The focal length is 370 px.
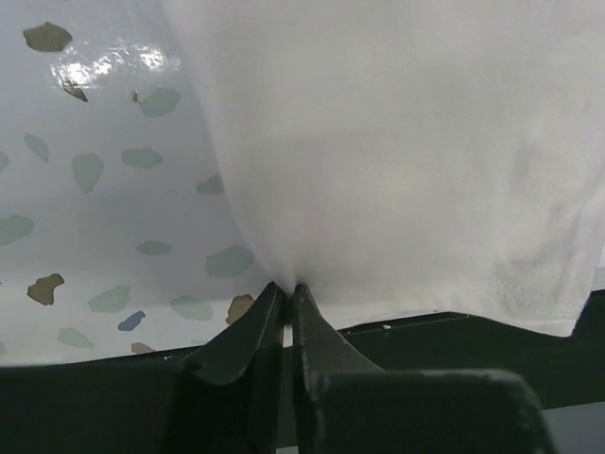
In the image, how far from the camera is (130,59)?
9.1cm

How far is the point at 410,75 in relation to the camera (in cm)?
9.9

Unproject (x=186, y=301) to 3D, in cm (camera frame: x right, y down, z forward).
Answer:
(-5.0, 2.9, 14.9)

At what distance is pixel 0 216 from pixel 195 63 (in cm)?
8.2

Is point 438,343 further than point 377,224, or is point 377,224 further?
point 438,343

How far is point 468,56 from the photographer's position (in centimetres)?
9.7

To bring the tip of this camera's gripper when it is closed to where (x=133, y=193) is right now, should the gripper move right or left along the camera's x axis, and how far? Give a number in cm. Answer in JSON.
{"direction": "left", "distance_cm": 4.7}

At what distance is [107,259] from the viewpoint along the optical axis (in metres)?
0.13

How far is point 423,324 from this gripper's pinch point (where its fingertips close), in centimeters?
7.0

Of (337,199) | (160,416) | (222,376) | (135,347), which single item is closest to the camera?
(160,416)

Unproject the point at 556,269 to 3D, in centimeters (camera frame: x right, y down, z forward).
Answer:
(9.9, 1.6, 14.6)

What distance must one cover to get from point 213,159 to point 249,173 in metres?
0.01

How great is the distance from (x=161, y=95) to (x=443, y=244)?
107 mm

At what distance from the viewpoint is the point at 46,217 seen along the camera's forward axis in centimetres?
11.7

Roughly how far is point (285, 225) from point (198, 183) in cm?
3.2

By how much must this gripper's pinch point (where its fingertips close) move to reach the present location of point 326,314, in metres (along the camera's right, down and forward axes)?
(0.016, 0.012, 0.009)

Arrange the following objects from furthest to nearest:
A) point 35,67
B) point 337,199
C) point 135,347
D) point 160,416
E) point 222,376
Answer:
point 135,347 → point 337,199 → point 35,67 → point 222,376 → point 160,416

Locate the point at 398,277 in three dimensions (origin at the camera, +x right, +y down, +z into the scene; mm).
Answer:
(36, 19, 148)

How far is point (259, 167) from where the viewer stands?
114 millimetres

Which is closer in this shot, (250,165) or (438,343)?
(250,165)

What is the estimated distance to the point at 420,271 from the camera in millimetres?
147

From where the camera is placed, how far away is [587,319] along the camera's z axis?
182 millimetres

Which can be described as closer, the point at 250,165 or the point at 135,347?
the point at 250,165

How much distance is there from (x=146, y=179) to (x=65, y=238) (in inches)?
1.54

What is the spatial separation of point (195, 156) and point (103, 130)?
0.083ft

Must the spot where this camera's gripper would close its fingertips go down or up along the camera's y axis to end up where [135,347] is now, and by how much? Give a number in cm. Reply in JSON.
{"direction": "down", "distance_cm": 2.9}

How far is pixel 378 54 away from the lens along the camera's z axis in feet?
0.31
